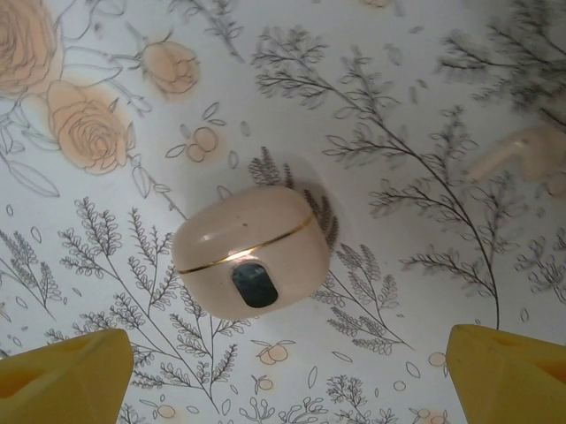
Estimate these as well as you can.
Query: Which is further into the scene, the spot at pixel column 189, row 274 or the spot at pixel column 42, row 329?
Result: the spot at pixel column 42, row 329
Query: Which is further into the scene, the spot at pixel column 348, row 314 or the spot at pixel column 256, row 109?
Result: the spot at pixel column 348, row 314
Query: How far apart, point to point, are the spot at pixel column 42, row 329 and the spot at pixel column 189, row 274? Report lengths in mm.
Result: roughly 94 mm
